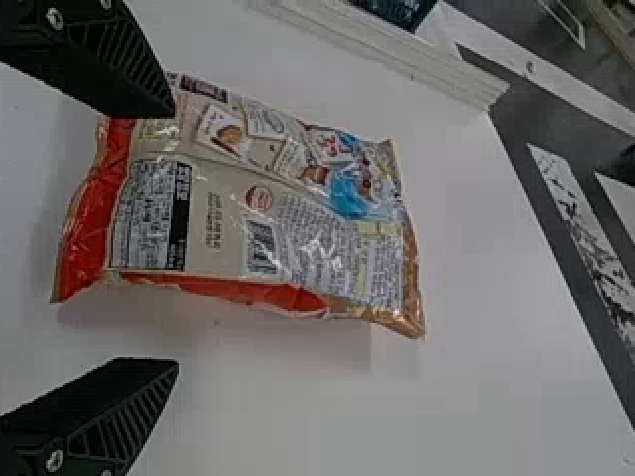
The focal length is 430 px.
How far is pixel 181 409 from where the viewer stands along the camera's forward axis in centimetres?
22.1

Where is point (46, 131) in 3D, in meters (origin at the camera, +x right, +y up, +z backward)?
(-0.161, 0.063, -0.261)

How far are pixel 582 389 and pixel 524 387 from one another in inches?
3.15

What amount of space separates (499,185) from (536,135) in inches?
100.98

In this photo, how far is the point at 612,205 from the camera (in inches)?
107.63

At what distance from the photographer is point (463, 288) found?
1.228 feet

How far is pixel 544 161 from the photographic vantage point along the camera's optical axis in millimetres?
2541

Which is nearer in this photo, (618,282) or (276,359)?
(276,359)

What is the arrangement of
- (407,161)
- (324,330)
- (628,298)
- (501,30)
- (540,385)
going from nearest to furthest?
(324,330), (540,385), (407,161), (628,298), (501,30)

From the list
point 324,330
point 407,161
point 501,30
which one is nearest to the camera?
point 324,330

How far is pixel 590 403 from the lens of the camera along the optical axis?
1.233 ft

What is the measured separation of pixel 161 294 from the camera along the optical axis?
0.25 metres

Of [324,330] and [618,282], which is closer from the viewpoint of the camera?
[324,330]

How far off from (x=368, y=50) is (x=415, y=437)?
417mm

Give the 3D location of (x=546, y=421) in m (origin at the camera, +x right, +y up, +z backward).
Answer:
(0.184, -0.148, -0.337)

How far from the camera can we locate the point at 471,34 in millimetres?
3101

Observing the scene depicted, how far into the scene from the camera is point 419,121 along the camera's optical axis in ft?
1.61

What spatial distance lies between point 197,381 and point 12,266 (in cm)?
10.7

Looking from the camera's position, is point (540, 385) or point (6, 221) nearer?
point (6, 221)

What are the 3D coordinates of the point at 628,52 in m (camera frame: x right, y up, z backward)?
(4.414, 2.642, -5.896)

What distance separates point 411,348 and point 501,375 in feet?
0.29

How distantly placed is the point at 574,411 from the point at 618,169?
3.55 meters

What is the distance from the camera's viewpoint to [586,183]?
2704 mm
